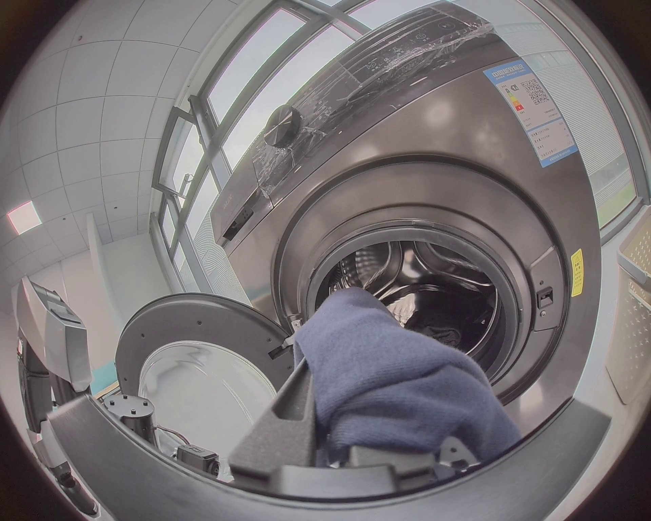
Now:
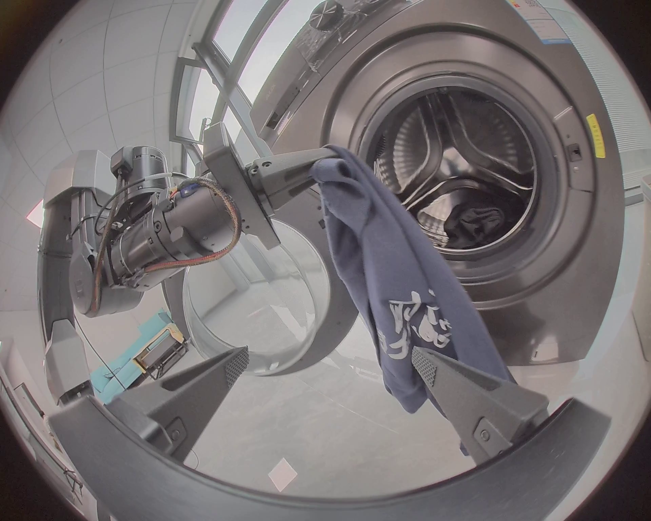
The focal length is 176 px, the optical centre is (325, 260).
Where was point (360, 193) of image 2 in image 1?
moved
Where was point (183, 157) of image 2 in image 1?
[162, 206]
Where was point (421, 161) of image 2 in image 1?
[382, 263]
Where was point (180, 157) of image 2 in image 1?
[159, 206]
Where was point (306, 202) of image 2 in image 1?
[256, 334]
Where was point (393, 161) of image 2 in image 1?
[355, 261]
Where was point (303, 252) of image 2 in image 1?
[254, 382]
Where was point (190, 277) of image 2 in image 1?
[146, 387]
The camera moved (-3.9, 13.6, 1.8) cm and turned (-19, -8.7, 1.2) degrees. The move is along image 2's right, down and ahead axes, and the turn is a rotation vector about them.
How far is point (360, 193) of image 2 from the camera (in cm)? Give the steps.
Same point in image 1: it moved, so can't triangulate
Estimated depth ≈ 12.1 cm
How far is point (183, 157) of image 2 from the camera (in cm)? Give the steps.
Same point in image 1: (162, 206)
Lens distortion: too large to triangulate
Estimated depth ≈ 230.3 cm
